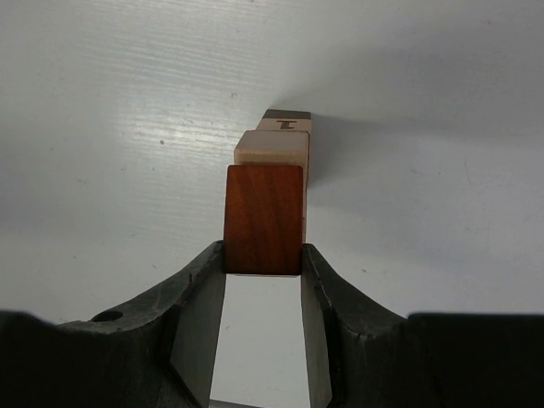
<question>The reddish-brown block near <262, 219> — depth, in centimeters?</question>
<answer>About 13.8 cm.</answer>
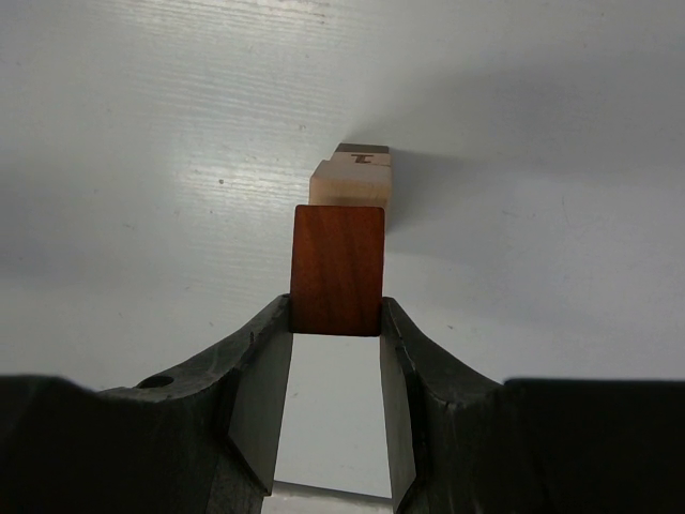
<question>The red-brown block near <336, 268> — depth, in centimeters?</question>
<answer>About 13.8 cm.</answer>
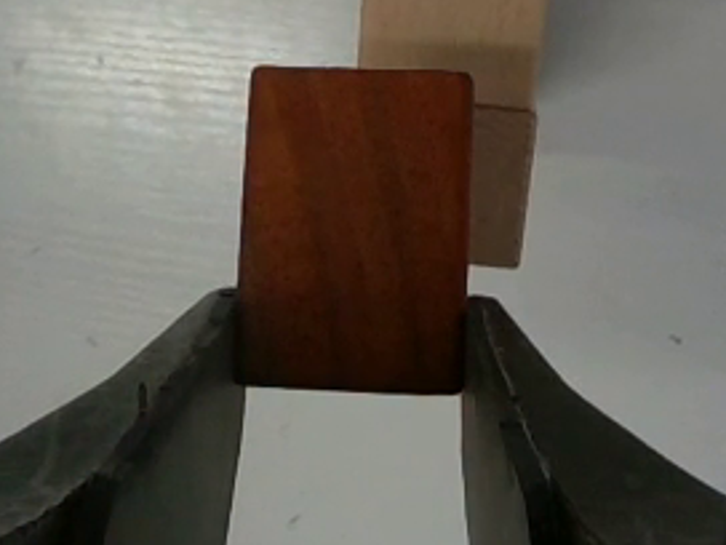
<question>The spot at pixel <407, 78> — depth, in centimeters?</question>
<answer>About 14.0 cm.</answer>
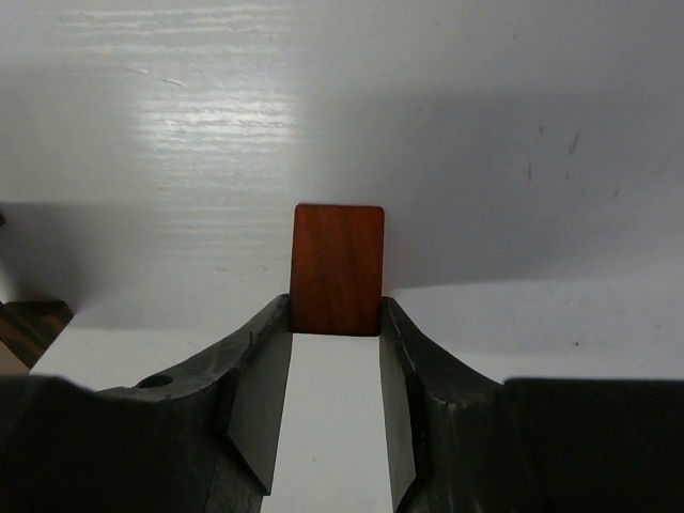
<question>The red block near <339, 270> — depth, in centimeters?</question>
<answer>About 14.0 cm.</answer>
